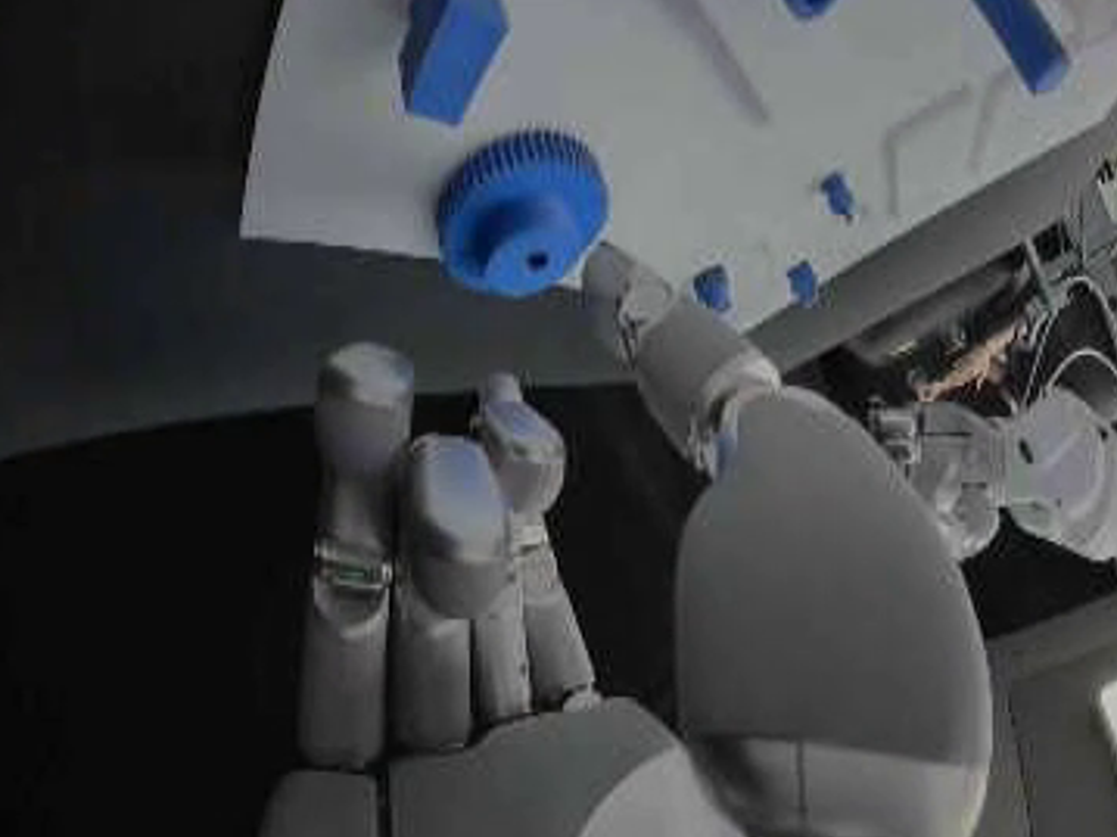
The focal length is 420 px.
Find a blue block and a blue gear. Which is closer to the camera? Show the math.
Blue block: at (452, 32), depth ≈ 5.5 cm
Blue gear: at (521, 213), depth ≈ 12.1 cm
Compare the depths: 5.5 < 12.1
Closer to the camera: blue block
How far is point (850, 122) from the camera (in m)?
0.142
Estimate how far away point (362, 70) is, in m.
0.072
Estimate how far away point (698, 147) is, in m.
0.141
